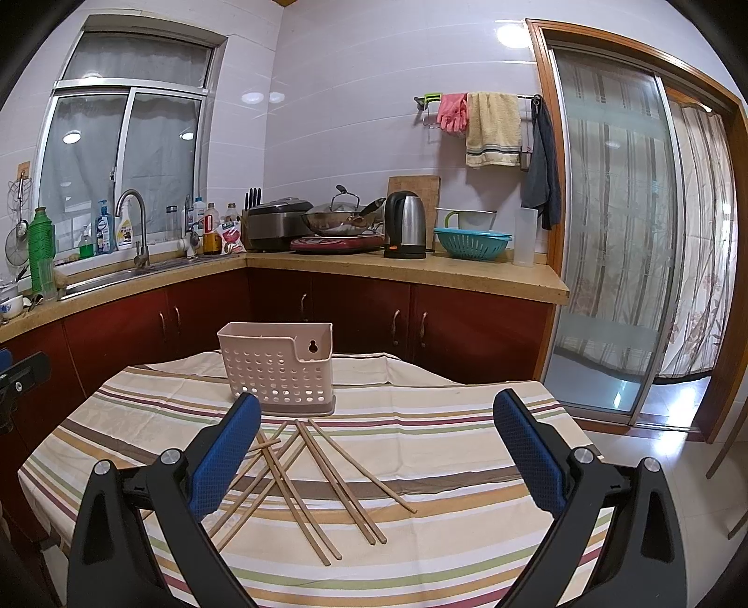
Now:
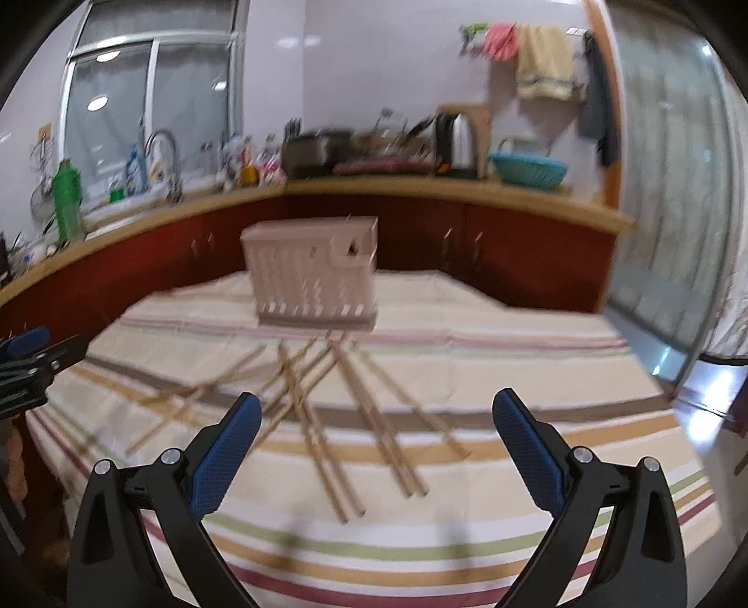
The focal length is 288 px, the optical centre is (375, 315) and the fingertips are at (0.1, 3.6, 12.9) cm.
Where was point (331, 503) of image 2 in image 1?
[314, 552]
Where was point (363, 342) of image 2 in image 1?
[325, 425]
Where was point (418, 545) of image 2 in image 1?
[384, 577]
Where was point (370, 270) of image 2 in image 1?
[328, 364]
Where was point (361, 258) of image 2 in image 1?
[320, 355]
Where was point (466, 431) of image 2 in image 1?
[413, 495]
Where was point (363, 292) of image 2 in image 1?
[323, 383]
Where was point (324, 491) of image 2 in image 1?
[308, 543]
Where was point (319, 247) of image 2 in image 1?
[284, 345]
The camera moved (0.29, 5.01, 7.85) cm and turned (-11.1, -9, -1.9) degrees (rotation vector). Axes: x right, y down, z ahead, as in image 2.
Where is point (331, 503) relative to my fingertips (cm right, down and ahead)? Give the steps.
Same point in image 1: (314, 552)
Lens distortion: too large to triangulate
Depth by eye ≈ 19.2 cm
Right of the camera ≈ -3.5 cm
Down from the camera ≈ 15.0 cm
Offset = (right, down, depth) - fingertips = (-3.5, 15.0, 19.2) - (0.1, 3.6, 12.9) = (-3.6, 11.4, 6.3) cm
If I closed now, would that point be between the fingertips? no
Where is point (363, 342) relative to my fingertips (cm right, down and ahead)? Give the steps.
Same point in image 1: (325, 425)
Lens distortion: too large to triangulate
Depth by eye ≈ 39.0 cm
Right of the camera = (x - centre x) × depth / focal length = (363 - 375) × 39.0 / 288 = -1.6 cm
Down from the camera = (y - centre y) × depth / focal length = (342 - 315) × 39.0 / 288 = 3.7 cm
Offset = (right, down, depth) - fingertips = (-1.6, 3.7, 39.0) - (0.1, 3.6, 12.9) = (-1.7, 0.1, 26.1) cm
If I closed now, would that point be between the fingertips? no
